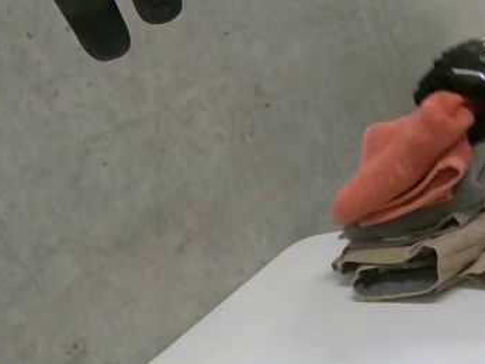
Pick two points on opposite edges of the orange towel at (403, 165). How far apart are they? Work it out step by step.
Physical span ≈ 17.6 cm
Edge pixels: (335, 200), (466, 133)
Span in the image = √((466 − 335)² + (200 − 133)²) = 147 px
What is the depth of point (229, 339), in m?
0.700
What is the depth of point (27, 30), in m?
0.687
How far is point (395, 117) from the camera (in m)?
1.383
